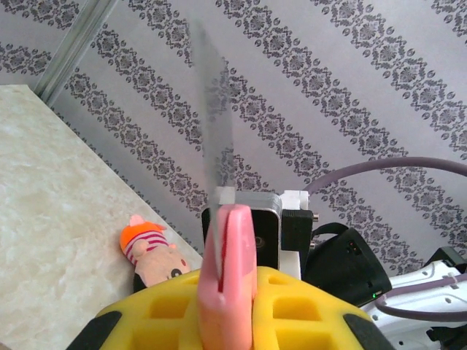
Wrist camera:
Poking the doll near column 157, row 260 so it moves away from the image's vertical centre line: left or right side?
Right.
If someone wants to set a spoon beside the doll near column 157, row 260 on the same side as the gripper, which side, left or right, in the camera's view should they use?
Right.
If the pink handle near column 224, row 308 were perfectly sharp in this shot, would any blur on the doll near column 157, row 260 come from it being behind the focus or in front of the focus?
Behind the focus.
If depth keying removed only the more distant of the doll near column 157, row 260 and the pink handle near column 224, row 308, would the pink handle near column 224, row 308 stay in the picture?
Yes.
